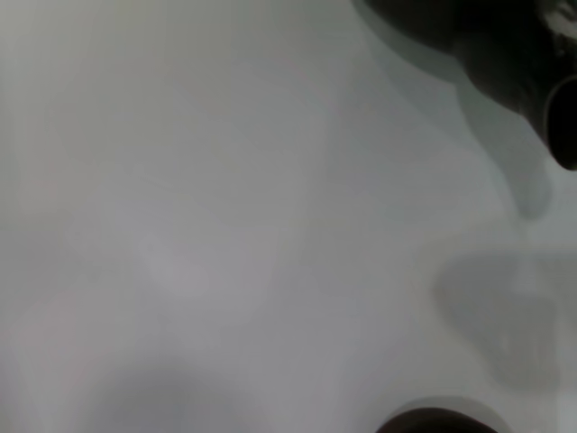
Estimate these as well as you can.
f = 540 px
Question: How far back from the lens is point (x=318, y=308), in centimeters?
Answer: Around 18.8 cm

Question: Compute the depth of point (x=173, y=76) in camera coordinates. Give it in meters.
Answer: Around 0.196 m

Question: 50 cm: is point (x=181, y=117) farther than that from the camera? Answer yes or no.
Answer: No

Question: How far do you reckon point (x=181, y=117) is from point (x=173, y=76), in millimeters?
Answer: Around 16 mm

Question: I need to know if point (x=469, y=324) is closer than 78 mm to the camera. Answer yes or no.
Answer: No

